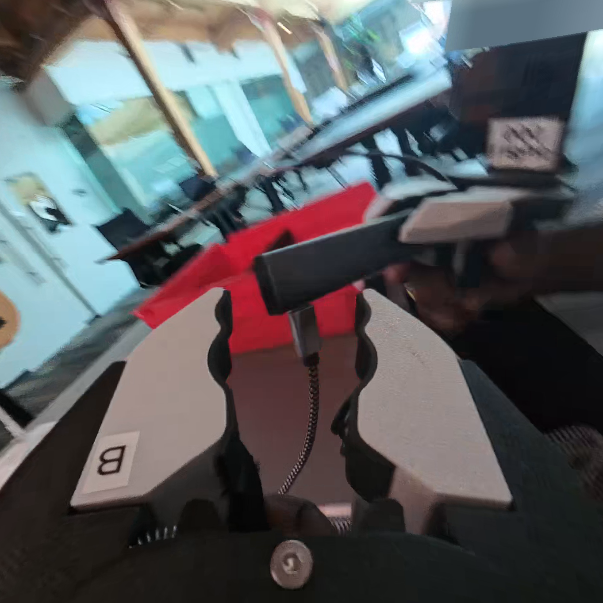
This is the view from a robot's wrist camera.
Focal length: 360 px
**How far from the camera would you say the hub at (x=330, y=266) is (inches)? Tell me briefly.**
In camera coordinates, the hub at (x=330, y=266) has a depth of 5.2 in.

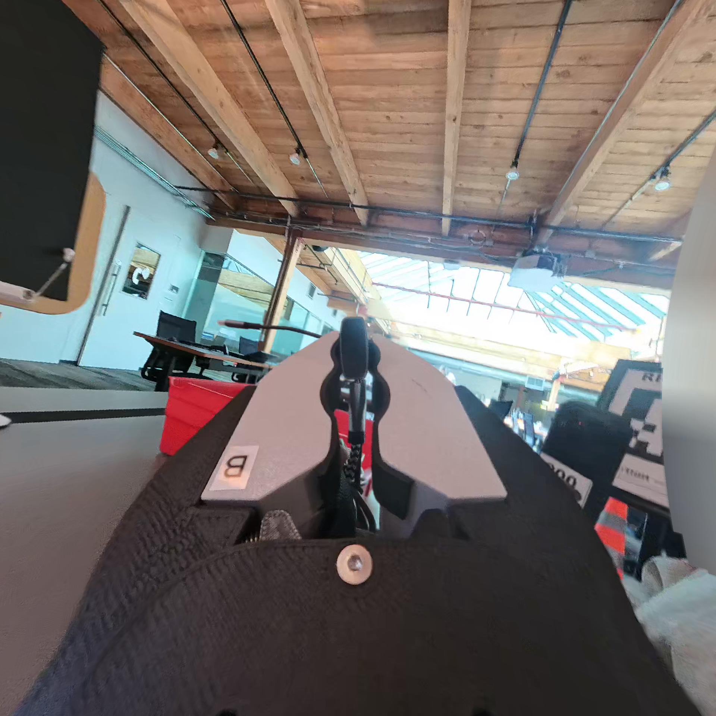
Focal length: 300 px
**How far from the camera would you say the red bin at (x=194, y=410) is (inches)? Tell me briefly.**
In camera coordinates, the red bin at (x=194, y=410) has a depth of 15.5 in.

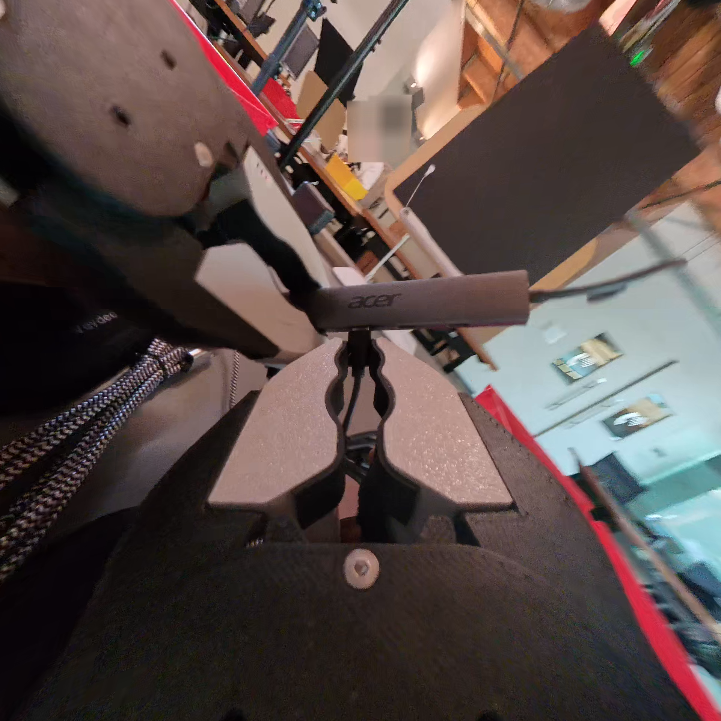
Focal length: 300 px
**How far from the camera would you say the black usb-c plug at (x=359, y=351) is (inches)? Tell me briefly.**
In camera coordinates, the black usb-c plug at (x=359, y=351) has a depth of 5.2 in.

